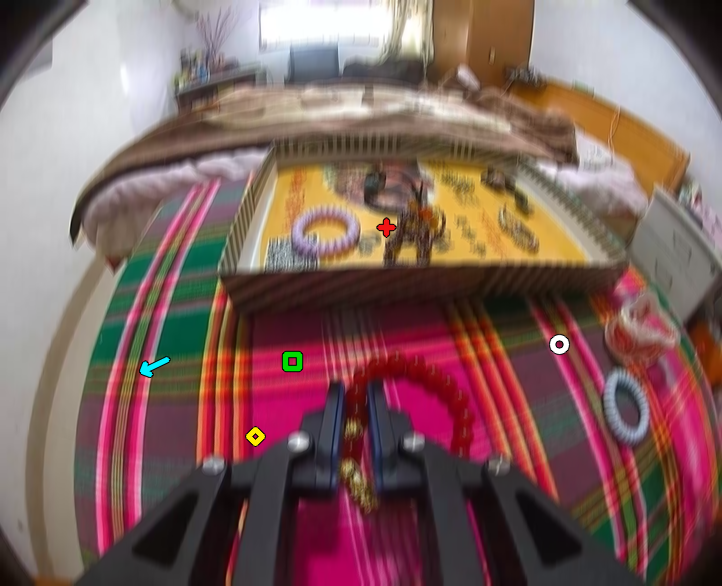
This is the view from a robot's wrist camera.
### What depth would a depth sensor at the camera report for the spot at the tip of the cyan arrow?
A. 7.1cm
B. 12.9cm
B.

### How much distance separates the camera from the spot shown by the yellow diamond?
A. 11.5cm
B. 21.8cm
A.

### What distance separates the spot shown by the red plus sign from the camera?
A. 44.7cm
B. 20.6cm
B.

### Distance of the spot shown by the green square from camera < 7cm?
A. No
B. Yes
A.

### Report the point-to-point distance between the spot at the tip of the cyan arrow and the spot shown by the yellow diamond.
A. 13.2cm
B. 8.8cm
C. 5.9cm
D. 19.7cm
B.

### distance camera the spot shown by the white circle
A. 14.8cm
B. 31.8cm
A.

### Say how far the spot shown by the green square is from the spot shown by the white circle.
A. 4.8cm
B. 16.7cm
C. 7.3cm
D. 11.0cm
B.

